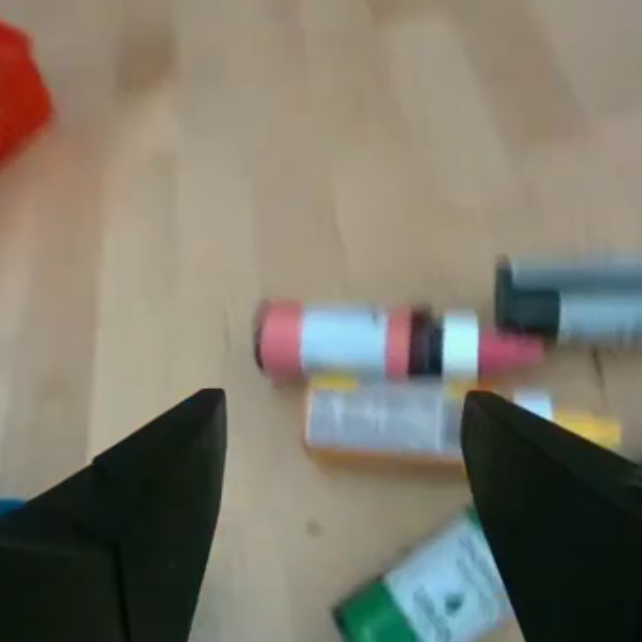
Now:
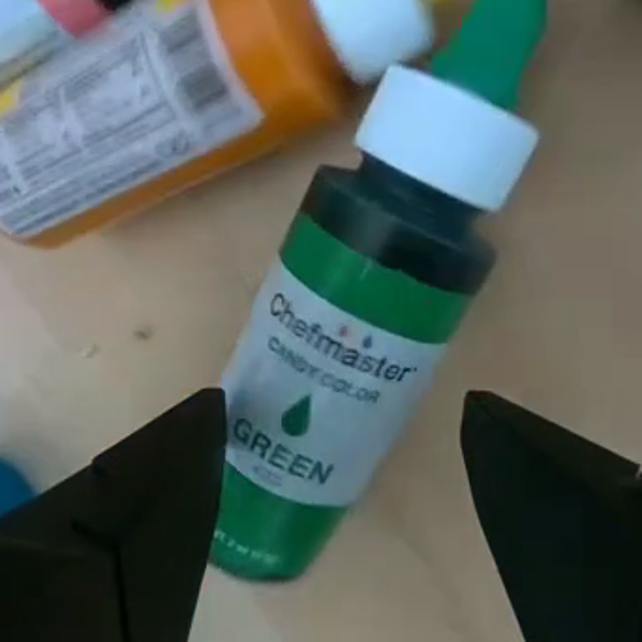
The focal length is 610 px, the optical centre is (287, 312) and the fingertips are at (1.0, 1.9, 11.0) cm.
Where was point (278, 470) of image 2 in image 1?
[432, 628]
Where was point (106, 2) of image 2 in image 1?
[409, 369]
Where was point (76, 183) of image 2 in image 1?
[365, 442]
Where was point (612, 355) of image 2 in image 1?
out of view
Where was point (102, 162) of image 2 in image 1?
[385, 440]
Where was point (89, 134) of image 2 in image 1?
[388, 425]
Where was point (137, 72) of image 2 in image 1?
[426, 412]
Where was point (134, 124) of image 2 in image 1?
[414, 434]
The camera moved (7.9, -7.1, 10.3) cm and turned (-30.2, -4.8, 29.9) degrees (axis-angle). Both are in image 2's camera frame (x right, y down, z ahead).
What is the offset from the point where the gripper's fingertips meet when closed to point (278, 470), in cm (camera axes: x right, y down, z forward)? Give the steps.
Match in image 1: (432, 628)
Lens distortion: small
Without the rotation = (432, 628) rotated by (30.2, 4.8, -29.9) degrees = (523, 181)
Parallax in y = 181 - 470 = -289 px
Pixels from centre = 181 - 312 = -131 px
Depth = (focal length * move down - pixels from centre * move ahead) / parallax = (610 * (-7.1) - (-131) * 10.3) / (-289) = (-4331 - (-1349.3)) / (-289) = -2981.7 / (-289) = 10.3 cm
Right of the camera = (x - centre x) * depth / focal length = (278 - 287) * 10.3 / 610 = -0.2 cm
Down from the camera = (y - centre y) * depth / focal length = (470 - 312) * 10.3 / 610 = 2.7 cm
Offset = (right, down, depth) - fingertips = (-0.2, 2.7, 10.3) - (1.0, 1.9, 11.0) = (-1.2, 0.8, -0.7) cm
If I closed now, would that point be between the fingertips? yes
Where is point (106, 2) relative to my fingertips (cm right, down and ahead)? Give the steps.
Match in image 1: (409, 369)
Lens distortion: small
Without the rotation = (409, 369) rotated by (30.2, 4.8, -29.9) degrees = (403, -56)
Parallax in x = 403 - 106 = 297 px
Pixels from centre = 403 - 287 = 116 px
Depth = (focal length * move right - pixels from centre * move ahead) / parallax = (610 * 7.9 - 116 * 10.3) / 297 = (4819 - 1194.8) / 297 = 3624.2 / 297 = 12.2 cm
Right of the camera = (x - centre x) * depth / focal length = (106 - 287) * 12.2 / 610 = -3.6 cm
Down from the camera = (y - centre y) * depth / focal length = (2 - 312) * 12.2 / 610 = -6.2 cm
Offset = (right, down, depth) - fingertips = (-3.6, -6.2, 12.2) - (1.0, 1.9, 11.0) = (-4.6, -8.1, 1.2) cm
If I closed now, would that point be between the fingertips? no
